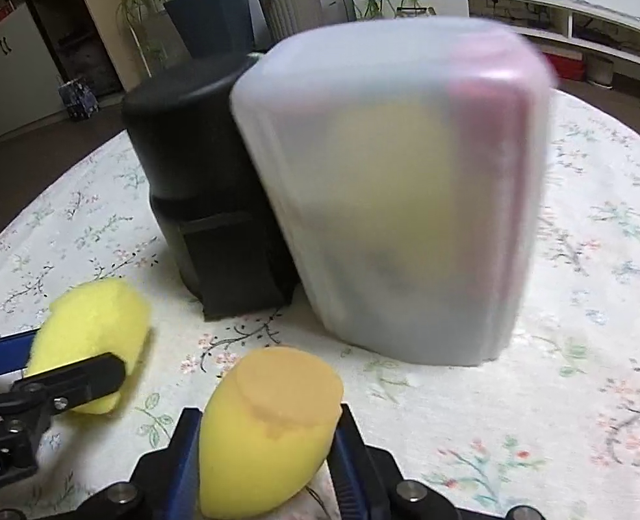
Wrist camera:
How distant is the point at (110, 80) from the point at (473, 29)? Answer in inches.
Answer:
102.4 inches
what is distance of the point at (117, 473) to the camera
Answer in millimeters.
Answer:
144 millimeters
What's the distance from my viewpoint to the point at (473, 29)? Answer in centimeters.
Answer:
12.1 centimeters
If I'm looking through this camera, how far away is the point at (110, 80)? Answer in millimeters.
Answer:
2079 millimeters
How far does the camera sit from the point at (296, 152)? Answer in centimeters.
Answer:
12.1 centimeters
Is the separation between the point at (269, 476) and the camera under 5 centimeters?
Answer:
Nope
